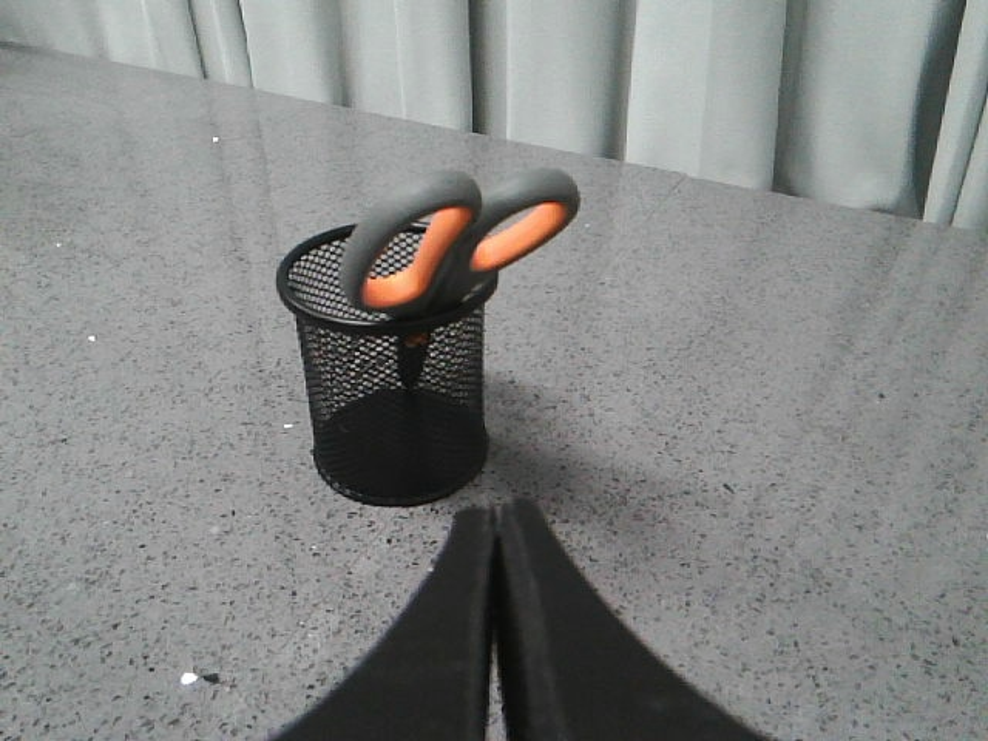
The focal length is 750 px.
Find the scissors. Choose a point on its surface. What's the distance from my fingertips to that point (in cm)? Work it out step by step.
Where the fingertips would meet: pixel (504, 559), depth ≈ 11.7 cm
Scissors: pixel (460, 250), depth ≈ 24.8 cm
Ahead = object depth - fingertip depth = 24.8 - 11.7 = 13.1 cm
Right of the fingertips ≈ -1.4 cm
Down from the fingertips ≈ -6.6 cm
Straight-line distance = √(ahead² + right² + down²) = √(13.1² + (-1.4)² + (-6.6)²) = 14.7 cm
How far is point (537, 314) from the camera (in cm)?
46.4
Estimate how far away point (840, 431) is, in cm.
37.7
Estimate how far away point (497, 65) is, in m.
0.717
